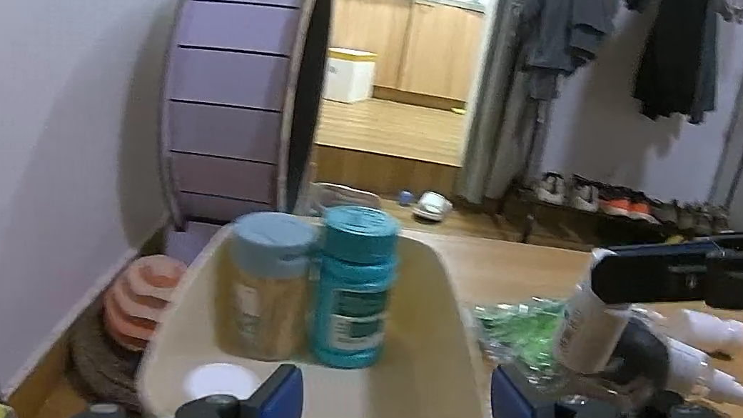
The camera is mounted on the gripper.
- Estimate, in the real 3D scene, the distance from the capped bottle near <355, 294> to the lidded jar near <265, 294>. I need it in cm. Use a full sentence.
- The capped bottle near <355, 294> and the lidded jar near <265, 294> are 5.1 centimetres apart.
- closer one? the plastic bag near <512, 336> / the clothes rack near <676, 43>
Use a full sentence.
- In this photo, of the plastic bag near <512, 336> and the clothes rack near <676, 43>, the one closer to the camera is the plastic bag.
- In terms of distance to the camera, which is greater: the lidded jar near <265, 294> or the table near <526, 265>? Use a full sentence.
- Looking at the lidded jar near <265, 294> and the table near <526, 265>, the one further back is the table.
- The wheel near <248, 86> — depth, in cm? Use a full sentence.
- The distance between the lens and the wheel near <248, 86> is 101.8 centimetres.
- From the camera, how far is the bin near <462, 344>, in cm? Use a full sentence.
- The camera is separated from the bin near <462, 344> by 25.4 centimetres.
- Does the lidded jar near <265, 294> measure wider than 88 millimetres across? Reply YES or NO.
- NO
